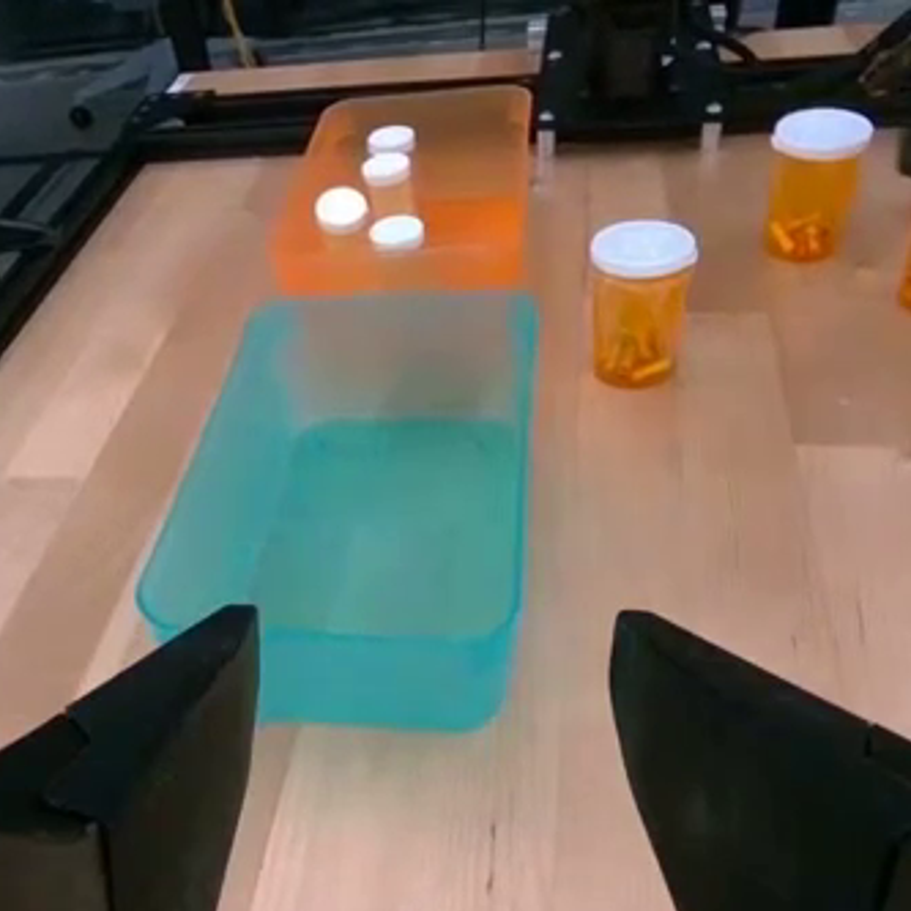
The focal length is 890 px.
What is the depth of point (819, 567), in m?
0.344
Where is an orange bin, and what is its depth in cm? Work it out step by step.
Position in the image: (471, 121)
Edges: (289, 195), (527, 186)
Span in the image = sqrt((527 - 289)^2 + (195 - 186)^2) = 238 px
Real span: about 12.9 cm
Distance from the camera = focal length * real span / span in the image = 890 * 12.9 / 238 = 48.2 cm
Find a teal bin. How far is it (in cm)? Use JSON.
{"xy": [348, 510], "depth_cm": 39.9}
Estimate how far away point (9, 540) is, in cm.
41.7
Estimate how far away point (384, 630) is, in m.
0.351
